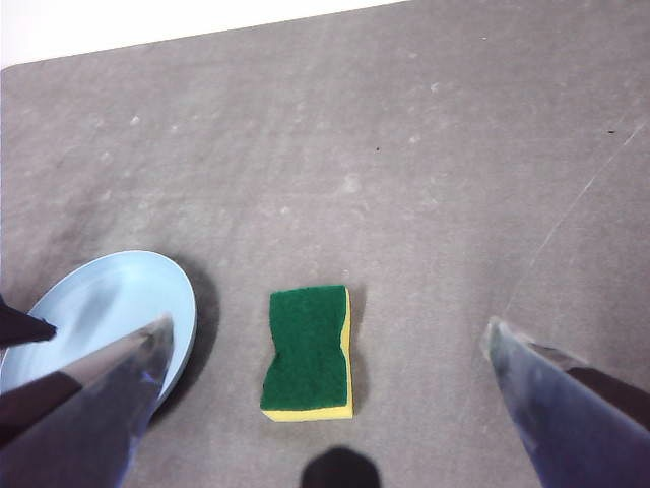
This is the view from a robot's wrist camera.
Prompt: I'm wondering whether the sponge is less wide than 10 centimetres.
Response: Yes.

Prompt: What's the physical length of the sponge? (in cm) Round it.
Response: 10 centimetres.

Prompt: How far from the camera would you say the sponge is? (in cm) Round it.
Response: 36 centimetres.

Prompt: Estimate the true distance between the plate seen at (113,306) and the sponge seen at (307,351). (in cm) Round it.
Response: 23 centimetres.

